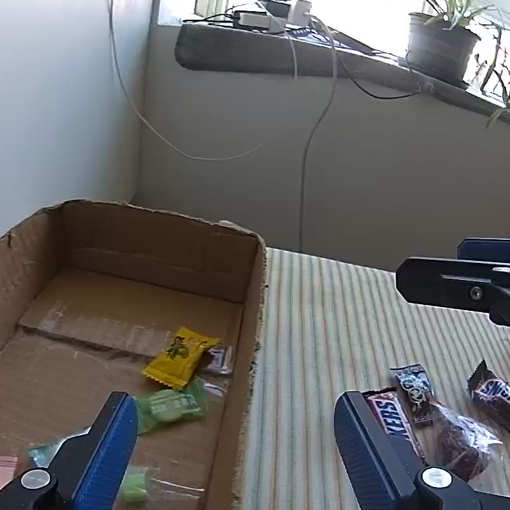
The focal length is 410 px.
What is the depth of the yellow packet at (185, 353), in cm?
26.3
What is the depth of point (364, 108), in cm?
59.5
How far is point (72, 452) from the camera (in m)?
0.082
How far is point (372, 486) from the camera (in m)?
0.080
